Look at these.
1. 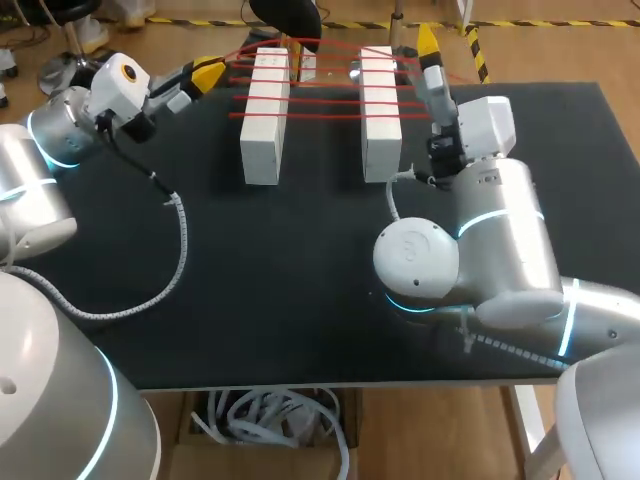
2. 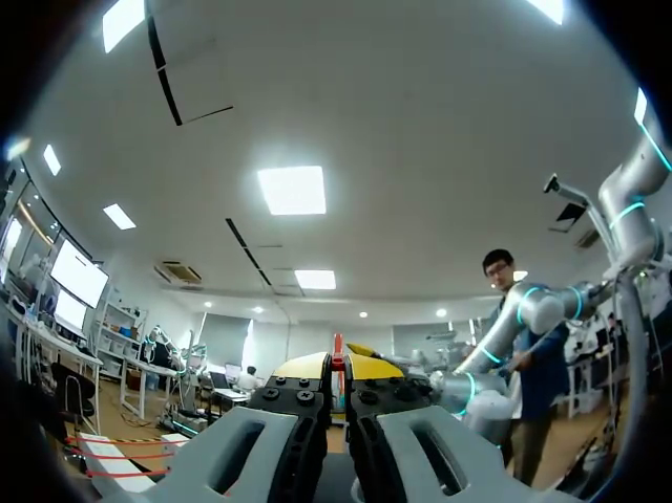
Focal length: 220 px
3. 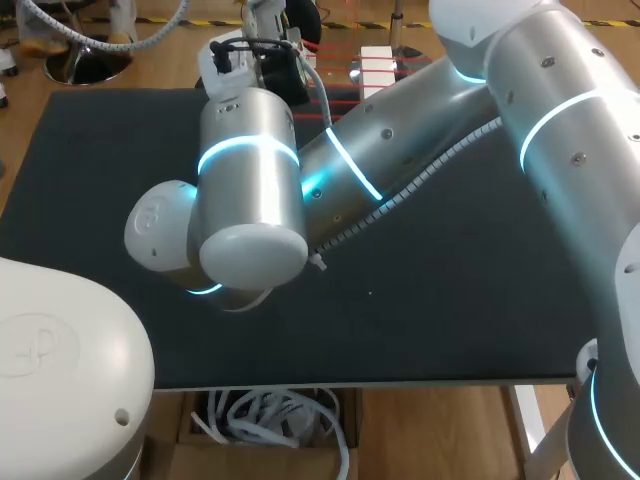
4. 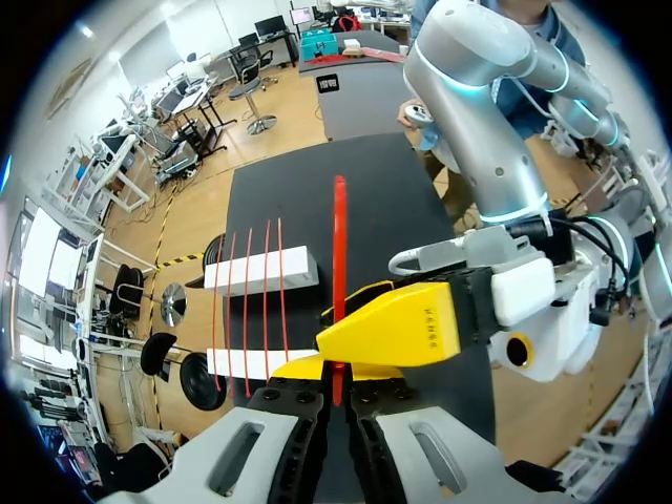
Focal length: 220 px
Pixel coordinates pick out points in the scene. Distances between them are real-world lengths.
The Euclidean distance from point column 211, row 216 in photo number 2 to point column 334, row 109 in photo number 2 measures 186 centimeters.
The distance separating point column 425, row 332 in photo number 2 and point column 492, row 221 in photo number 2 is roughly 354 centimeters.
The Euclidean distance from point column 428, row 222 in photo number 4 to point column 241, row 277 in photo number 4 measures 52 centimeters.
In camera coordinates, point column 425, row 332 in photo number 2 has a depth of 491 centimeters.
